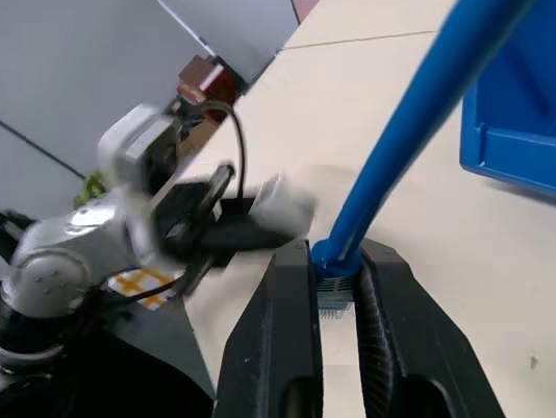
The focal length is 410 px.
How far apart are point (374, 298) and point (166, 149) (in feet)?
0.654

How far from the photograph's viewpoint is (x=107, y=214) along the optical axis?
283 millimetres

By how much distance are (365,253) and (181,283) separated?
0.667ft

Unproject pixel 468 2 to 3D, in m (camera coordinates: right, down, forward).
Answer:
(0.020, -0.022, 0.044)

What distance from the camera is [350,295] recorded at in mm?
89

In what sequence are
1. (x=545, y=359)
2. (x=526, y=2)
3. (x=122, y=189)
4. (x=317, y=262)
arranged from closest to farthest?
1. (x=526, y=2)
2. (x=317, y=262)
3. (x=545, y=359)
4. (x=122, y=189)

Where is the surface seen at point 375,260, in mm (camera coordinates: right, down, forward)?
(19, 10, 80)

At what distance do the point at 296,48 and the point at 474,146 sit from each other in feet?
1.555

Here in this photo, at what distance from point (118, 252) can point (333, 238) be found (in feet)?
0.816

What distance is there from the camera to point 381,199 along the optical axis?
0.065m

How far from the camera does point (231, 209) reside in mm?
275

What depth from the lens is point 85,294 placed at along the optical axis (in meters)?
0.312

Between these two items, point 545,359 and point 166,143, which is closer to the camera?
point 545,359

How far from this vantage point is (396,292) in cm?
7.1

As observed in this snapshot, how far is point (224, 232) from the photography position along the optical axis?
25.0 cm

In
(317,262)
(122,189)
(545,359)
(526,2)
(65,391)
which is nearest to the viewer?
(526,2)

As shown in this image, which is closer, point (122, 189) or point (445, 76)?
point (445, 76)

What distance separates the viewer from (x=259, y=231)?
0.245 m

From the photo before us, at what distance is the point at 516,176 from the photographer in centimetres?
19.1

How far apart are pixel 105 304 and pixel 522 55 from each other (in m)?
0.348

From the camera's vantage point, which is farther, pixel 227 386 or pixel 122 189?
pixel 122 189

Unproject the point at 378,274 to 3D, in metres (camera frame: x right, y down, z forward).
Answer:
(0.019, 0.012, 0.076)
